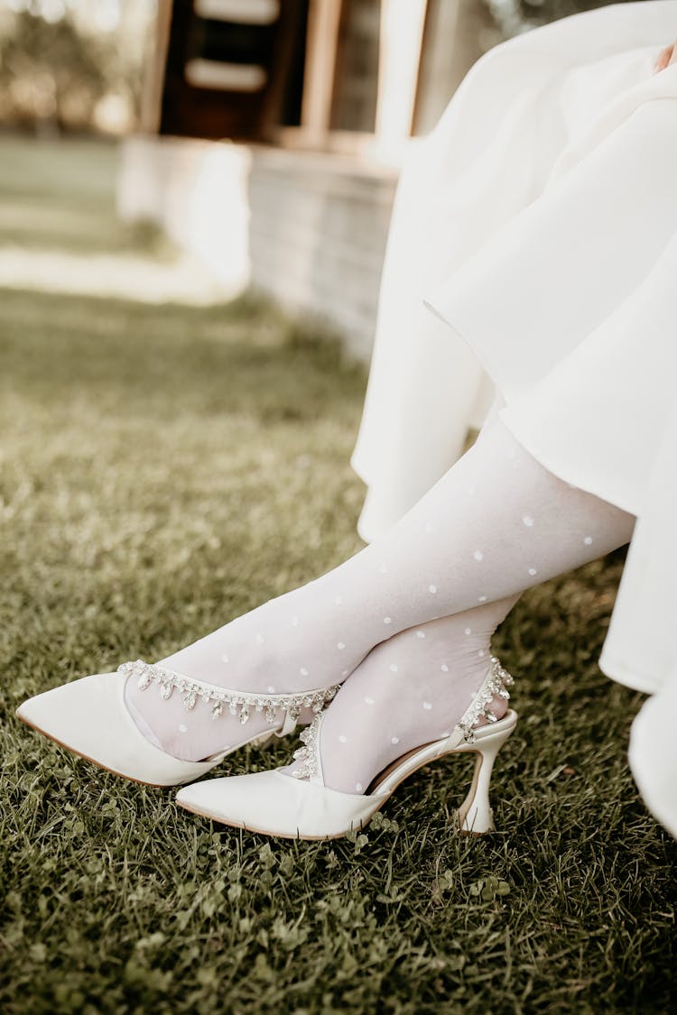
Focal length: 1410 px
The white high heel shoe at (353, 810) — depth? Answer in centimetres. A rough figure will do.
99
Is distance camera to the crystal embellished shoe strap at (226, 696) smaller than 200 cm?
Yes
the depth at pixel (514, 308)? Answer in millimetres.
913
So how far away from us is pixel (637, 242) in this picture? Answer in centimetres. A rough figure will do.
91
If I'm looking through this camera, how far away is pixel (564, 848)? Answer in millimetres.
1030
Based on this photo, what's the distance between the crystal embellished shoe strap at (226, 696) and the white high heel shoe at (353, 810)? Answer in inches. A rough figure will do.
5
